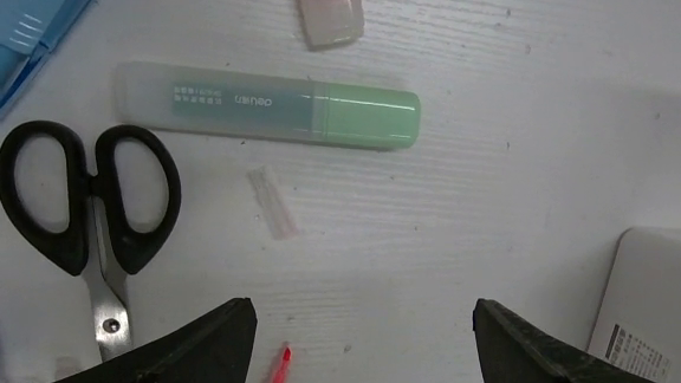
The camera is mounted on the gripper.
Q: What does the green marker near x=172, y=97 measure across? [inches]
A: 0.9 inches
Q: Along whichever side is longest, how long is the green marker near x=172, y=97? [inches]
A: 4.8 inches
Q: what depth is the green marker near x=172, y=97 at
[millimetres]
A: 174 millimetres
